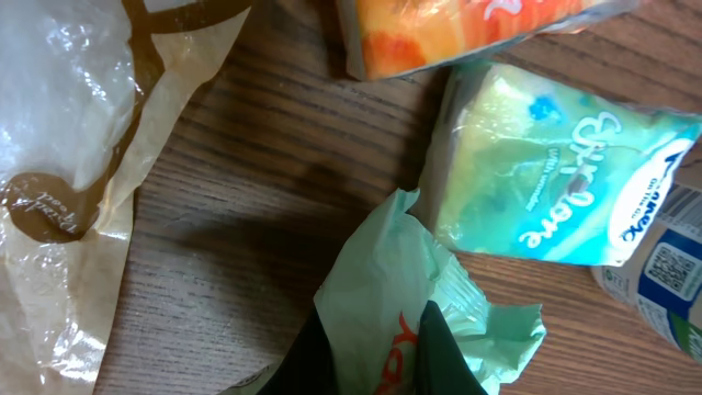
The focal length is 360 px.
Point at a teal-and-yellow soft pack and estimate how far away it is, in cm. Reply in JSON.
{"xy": [548, 165], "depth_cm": 9.4}
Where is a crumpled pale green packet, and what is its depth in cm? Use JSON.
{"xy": [377, 269], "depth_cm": 7.9}
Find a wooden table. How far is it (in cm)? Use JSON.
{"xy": [252, 188], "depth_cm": 11.3}
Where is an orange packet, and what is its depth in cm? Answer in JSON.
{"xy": [461, 26], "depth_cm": 7.6}
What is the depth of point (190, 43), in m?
0.081
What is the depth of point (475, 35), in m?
0.078
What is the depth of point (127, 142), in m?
0.085
